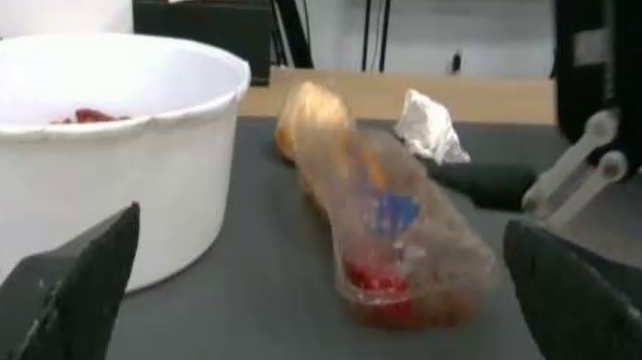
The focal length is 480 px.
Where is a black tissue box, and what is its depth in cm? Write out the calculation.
Location: (233, 24)
Endpoints: (134, 29), (270, 40)
Size in the image = sqrt((270 - 134)^2 + (40 - 29)^2) = 136 px
Real size ≈ 19.5 cm
Distance from the camera = focal length * real size / size in the image = 480 * 19.5 / 136 = 68.8 cm
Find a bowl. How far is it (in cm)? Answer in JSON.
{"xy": [25, 180], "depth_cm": 24.5}
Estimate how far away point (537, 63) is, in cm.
353.5
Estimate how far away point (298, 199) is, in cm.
42.0
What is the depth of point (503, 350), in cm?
27.9
